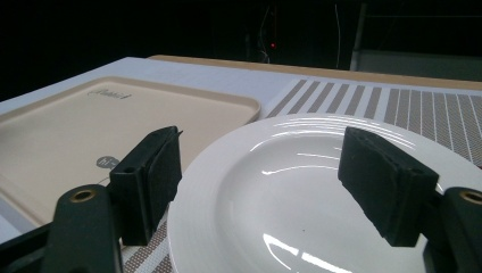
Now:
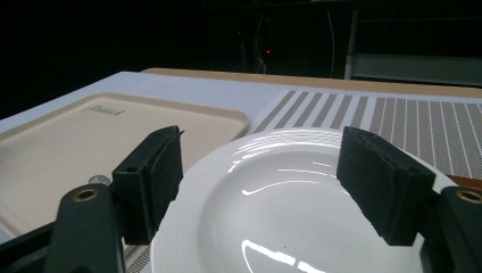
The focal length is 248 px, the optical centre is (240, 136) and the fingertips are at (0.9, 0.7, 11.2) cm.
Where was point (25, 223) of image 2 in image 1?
[33, 201]
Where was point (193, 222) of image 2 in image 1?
[209, 203]
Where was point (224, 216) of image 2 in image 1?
[240, 198]
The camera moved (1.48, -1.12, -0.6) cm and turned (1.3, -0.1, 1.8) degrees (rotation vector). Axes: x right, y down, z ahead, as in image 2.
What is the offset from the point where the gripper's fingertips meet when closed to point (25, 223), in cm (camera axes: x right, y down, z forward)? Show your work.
Same point in image 1: (33, 201)
Lens distortion: small
Without the rotation = (33, 201) rotated by (-1.3, 0.1, -1.8) degrees = (35, 213)
Disparity in x = 35 - 25 = 10 px
Pixels from centre = 35 - 240 = -205 px
Depth = (focal length · move right - pixels from centre · move ahead) / disparity = (248 · 1.48 - (-205) · (-0.6)) / 10 = (367.04 - 123) / 10 = 244.04 / 10 = 24.4 cm
Right of the camera ≈ -21.4 cm
Down from the camera ≈ 8.7 cm
From the fingertips = (right, down, depth) - fingertips = (-21.4, 8.7, 24.4) - (0.9, 0.7, 11.2) = (-22.3, 8.0, 13.2) cm
Would the fingertips close on that exact spot? no
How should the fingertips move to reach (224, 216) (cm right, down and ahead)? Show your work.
Same point in image 1: (240, 198)
Lens distortion: small
Without the rotation = (240, 198) rotated by (-1.3, 0.1, -1.8) degrees = (242, 204)
Disparity in x = 242 - 224 = 18 px
Pixels from centre = 242 - 240 = 2 px
Depth = (focal length · move right - pixels from centre · move ahead) / disparity = (248 · 1.48 - 2 · (-0.6)) / 18 = (367.04 - (-1.2)) / 18 = 368.24 / 18 = 20.5 cm
Right of the camera = (x - centre x) · depth / focal length = (224 - 240) · 20.5 / 248 = -1.3 cm
Down from the camera = (y - centre y) · depth / focal length = (216 - 136) · 20.5 / 248 = 6.6 cm
From the fingertips = (right, down, depth) - fingertips = (-1.3, 6.6, 20.5) - (0.9, 0.7, 11.2) = (-2.2, 5.9, 9.3) cm
Would the fingertips close on that exact spot? no
